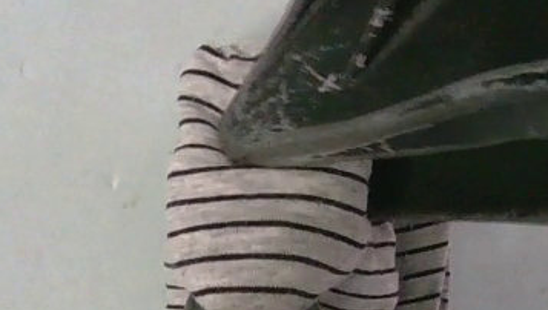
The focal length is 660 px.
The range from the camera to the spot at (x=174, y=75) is 171 mm.
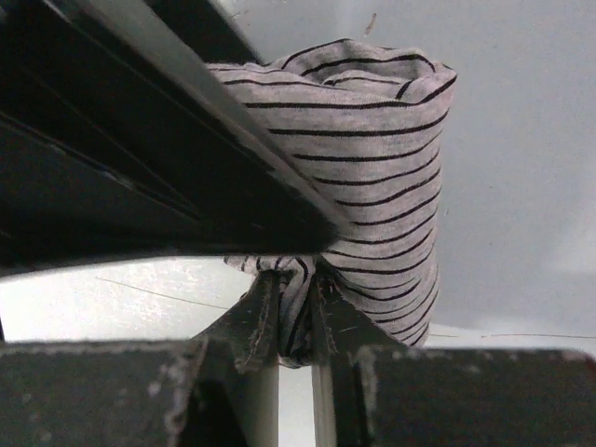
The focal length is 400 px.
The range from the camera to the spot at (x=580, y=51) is 122 mm.
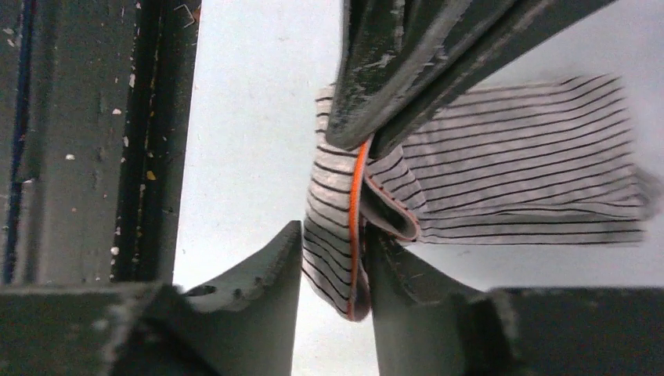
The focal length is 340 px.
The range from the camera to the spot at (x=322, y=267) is 128 mm.
